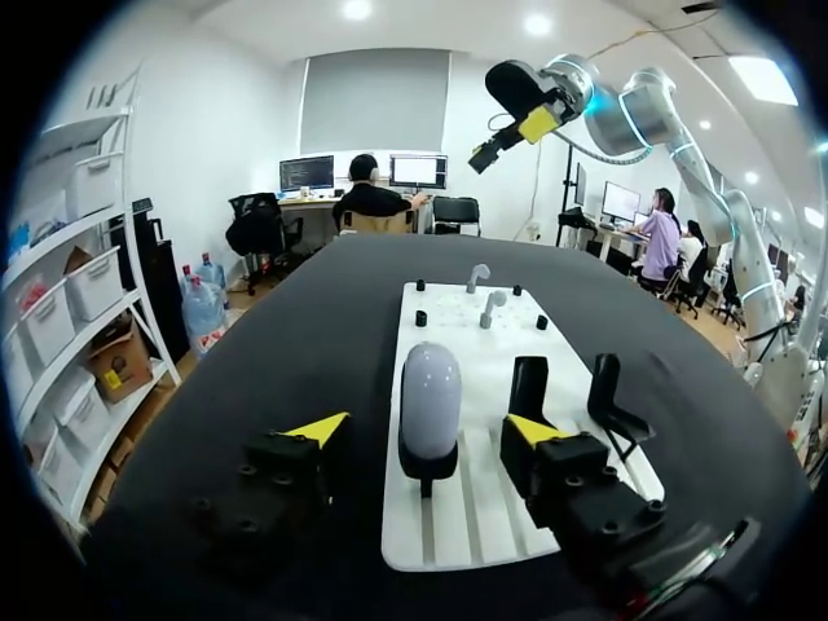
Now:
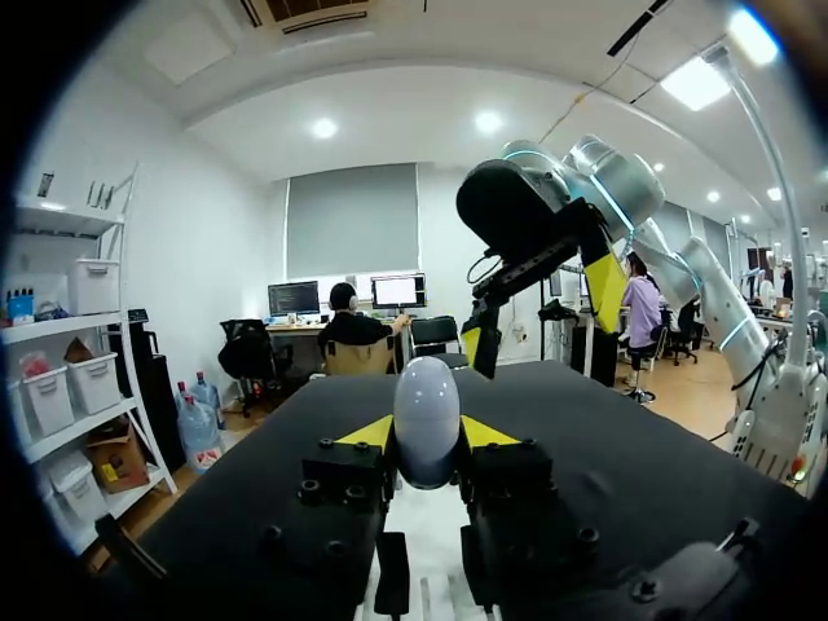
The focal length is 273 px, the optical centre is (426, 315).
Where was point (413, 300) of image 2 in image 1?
[432, 181]
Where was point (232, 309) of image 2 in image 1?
[240, 188]
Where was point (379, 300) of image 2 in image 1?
[397, 178]
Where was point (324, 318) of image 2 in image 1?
[338, 192]
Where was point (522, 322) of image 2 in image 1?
[538, 222]
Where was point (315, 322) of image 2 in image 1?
[328, 196]
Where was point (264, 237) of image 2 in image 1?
[278, 115]
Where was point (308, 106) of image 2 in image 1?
out of view
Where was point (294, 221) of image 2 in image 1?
[312, 99]
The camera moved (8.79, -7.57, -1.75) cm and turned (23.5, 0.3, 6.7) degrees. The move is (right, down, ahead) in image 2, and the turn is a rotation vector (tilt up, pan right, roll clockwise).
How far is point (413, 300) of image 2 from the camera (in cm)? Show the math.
In image 1: (432, 181)
Lens distortion: too large to triangulate
Depth by eye ≈ 276.3 cm
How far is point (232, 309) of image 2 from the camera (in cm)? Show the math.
In image 1: (240, 188)
Lens distortion: too large to triangulate
Depth by eye ≈ 215.1 cm
